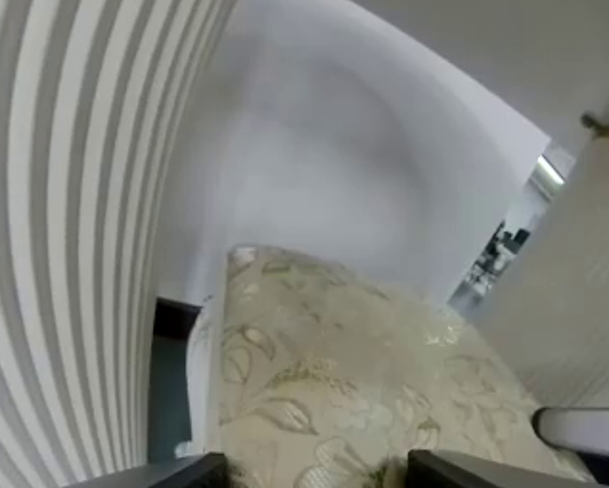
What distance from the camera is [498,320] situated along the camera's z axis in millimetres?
337

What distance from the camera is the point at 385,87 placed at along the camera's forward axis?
50.6cm

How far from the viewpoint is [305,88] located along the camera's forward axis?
19.34 inches

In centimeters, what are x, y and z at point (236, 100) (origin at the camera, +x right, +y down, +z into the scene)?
(-11.3, -24.5, 48.1)

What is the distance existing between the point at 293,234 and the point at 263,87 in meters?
0.273

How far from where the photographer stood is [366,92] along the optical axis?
506 millimetres

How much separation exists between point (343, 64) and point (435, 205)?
337 mm

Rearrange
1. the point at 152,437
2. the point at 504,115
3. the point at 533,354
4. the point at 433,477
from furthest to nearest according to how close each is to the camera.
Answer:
1. the point at 504,115
2. the point at 152,437
3. the point at 533,354
4. the point at 433,477

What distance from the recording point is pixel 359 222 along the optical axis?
1.966 ft

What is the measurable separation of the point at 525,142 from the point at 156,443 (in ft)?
3.181

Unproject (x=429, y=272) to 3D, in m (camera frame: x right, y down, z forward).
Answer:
(0.307, 0.062, 0.672)

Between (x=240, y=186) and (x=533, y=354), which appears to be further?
(x=240, y=186)

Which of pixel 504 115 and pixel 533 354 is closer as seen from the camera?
pixel 533 354

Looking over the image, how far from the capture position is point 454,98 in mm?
524

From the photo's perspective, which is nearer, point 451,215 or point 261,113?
point 261,113

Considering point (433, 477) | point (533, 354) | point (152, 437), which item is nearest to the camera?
point (433, 477)

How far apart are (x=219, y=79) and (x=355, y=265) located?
443 mm

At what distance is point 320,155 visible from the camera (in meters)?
0.539

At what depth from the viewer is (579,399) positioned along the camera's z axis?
219 mm

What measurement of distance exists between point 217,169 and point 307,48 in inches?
10.05

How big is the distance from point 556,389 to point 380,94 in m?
0.534

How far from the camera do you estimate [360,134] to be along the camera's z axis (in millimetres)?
535

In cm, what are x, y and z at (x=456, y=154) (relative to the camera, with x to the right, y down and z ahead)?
(31.1, -19.8, 56.9)
